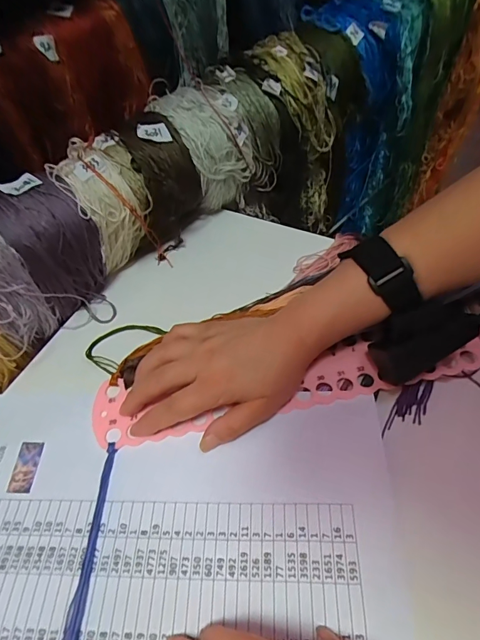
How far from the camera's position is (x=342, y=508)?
26.1cm

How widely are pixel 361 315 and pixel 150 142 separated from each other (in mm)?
231

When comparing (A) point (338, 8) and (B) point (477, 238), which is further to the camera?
(A) point (338, 8)

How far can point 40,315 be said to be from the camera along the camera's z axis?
13.52 inches

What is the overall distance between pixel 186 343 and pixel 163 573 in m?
0.146

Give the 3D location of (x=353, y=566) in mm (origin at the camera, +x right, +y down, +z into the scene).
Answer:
(66, 145, 243)

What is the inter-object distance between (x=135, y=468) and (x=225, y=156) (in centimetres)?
28.3

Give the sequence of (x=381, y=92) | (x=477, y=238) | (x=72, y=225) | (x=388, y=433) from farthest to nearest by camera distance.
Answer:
(x=381, y=92) > (x=72, y=225) > (x=388, y=433) > (x=477, y=238)

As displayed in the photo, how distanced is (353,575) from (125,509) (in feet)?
0.481

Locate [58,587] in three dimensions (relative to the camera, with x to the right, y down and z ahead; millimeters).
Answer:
(-109, 160, 248)

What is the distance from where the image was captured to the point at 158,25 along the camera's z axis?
0.465m

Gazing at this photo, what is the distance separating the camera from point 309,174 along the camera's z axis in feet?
1.694

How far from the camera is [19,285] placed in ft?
1.033

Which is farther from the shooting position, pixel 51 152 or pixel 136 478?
pixel 51 152

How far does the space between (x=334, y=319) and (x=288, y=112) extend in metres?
0.250

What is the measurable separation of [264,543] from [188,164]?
311 mm

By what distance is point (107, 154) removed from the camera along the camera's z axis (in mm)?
349

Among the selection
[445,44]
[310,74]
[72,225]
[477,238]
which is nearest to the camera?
[477,238]

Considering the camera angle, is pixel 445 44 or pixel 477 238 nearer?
pixel 477 238

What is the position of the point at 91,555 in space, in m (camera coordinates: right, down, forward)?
(-0.092, 0.146, 0.257)

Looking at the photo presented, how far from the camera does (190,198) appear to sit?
379 mm

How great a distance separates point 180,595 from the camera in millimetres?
242

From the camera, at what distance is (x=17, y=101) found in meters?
0.407
